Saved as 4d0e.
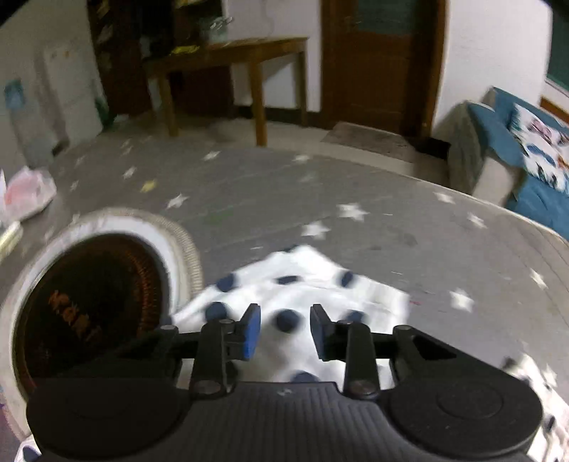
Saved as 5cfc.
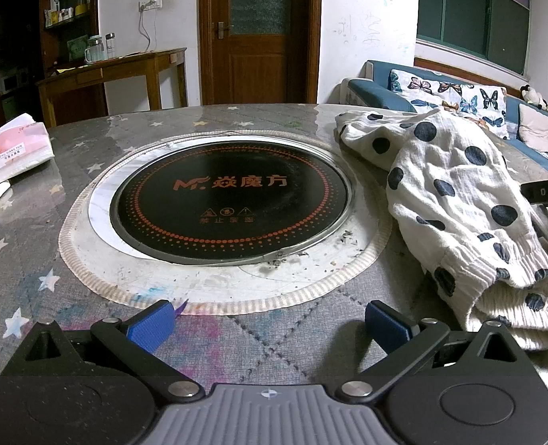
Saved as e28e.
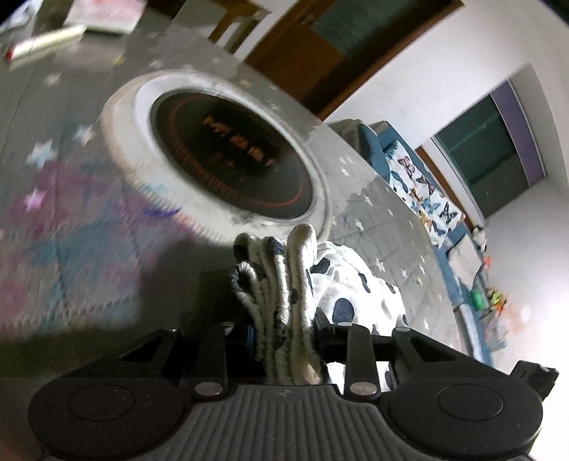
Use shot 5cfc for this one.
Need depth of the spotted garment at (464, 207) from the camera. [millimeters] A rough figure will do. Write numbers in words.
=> One hundred eighty-eight millimetres
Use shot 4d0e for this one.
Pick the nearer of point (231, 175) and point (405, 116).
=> Point (231, 175)
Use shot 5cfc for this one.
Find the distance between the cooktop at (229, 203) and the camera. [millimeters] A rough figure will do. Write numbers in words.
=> Two hundred fifty-four millimetres
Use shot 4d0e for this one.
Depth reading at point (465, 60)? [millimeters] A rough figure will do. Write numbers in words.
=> One thousand sixty-five millimetres
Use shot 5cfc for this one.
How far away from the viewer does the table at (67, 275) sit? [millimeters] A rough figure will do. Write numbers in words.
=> One hundred sixty-nine millimetres
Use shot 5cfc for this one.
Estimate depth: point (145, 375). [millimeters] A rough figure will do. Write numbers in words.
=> Sixty-three millimetres
